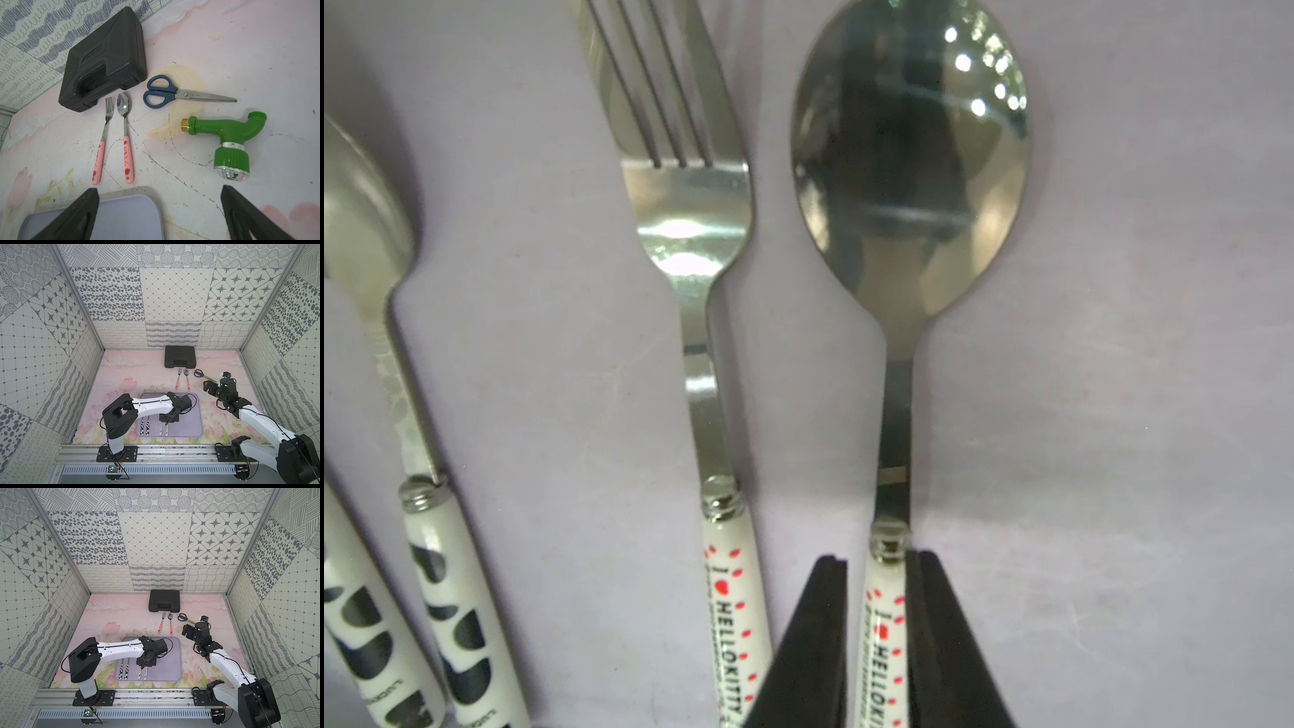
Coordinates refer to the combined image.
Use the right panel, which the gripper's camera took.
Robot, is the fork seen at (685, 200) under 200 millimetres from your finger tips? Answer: yes
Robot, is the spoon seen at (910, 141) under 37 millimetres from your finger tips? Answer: no
